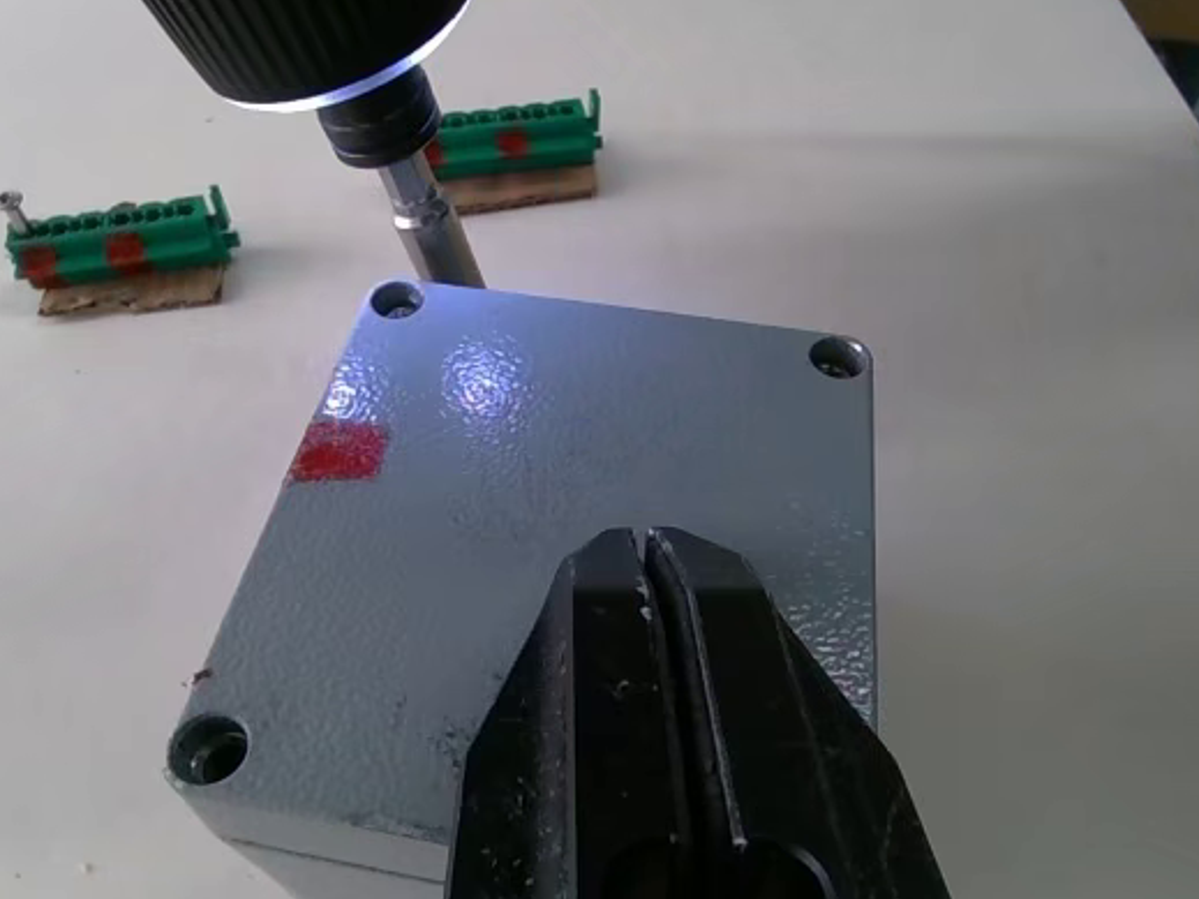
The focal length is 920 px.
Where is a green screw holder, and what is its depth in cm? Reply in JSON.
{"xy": [541, 135], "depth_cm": 23.2}
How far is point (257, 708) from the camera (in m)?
0.10
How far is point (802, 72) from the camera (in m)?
0.27
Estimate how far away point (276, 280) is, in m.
0.22
